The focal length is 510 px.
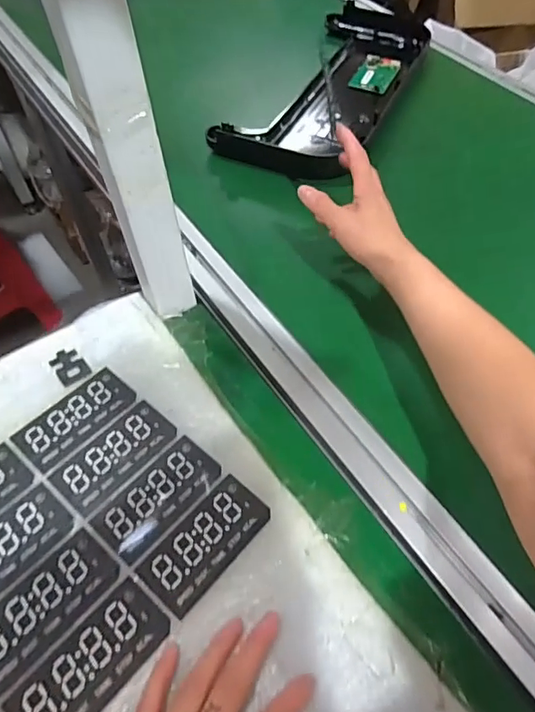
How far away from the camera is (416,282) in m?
0.396

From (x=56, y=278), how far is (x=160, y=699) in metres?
1.710

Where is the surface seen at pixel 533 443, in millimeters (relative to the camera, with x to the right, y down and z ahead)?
(163, 54, 297)

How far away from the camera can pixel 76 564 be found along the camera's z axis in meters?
0.391

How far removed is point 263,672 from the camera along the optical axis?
0.341m

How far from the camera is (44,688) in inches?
13.71

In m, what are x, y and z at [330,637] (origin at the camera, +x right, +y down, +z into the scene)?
(0.044, 0.185, 0.350)

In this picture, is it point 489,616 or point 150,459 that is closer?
point 489,616

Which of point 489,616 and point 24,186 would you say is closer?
point 489,616

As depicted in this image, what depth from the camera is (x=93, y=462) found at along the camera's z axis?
17.12 inches

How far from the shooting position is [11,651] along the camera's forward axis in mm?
362

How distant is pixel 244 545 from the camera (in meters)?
0.389

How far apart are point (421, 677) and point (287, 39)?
1508 mm

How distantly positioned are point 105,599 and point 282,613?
120 mm

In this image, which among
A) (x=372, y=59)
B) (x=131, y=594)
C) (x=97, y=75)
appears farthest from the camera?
(x=372, y=59)

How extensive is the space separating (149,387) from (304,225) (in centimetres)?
27.0

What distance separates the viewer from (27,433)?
0.455 m

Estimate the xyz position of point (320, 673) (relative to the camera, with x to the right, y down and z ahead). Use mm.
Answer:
(36, 201, 339)

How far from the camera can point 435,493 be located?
40.9 centimetres

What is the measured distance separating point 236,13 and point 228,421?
1351 millimetres

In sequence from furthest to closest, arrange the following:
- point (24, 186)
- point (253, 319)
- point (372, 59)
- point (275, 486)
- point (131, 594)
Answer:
point (24, 186) → point (372, 59) → point (253, 319) → point (275, 486) → point (131, 594)

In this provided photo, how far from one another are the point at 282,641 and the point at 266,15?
1511 millimetres
